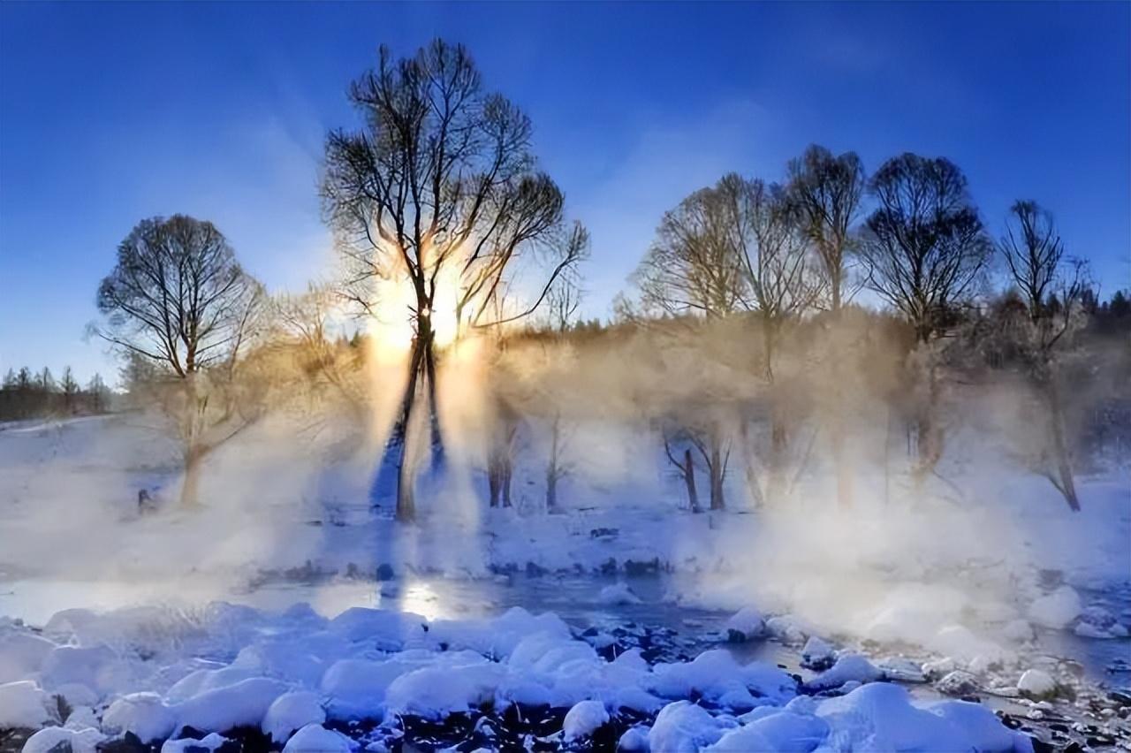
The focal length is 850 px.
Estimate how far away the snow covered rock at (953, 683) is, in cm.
754.3
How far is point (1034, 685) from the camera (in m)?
7.328
